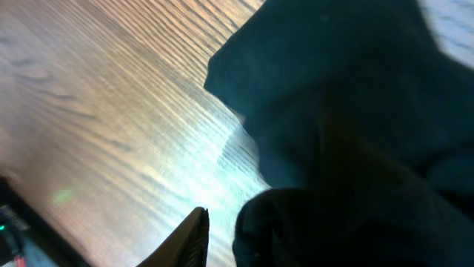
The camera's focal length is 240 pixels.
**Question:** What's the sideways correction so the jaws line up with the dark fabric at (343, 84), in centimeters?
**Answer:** 7 cm right to line up with the dark fabric at (343, 84).

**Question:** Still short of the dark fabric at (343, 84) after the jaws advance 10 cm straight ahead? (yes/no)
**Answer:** No.

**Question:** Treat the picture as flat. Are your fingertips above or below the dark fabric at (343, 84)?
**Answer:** The fingertips appear below the dark fabric at (343, 84) in the picture.

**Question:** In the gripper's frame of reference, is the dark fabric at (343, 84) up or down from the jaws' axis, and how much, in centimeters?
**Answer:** The TCP, moving up or down in the end effector's frame to center on the dark fabric at (343, 84), needs to go 4 cm up.

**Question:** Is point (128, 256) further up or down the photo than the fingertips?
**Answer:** In the photo, point (128, 256) appears further down.

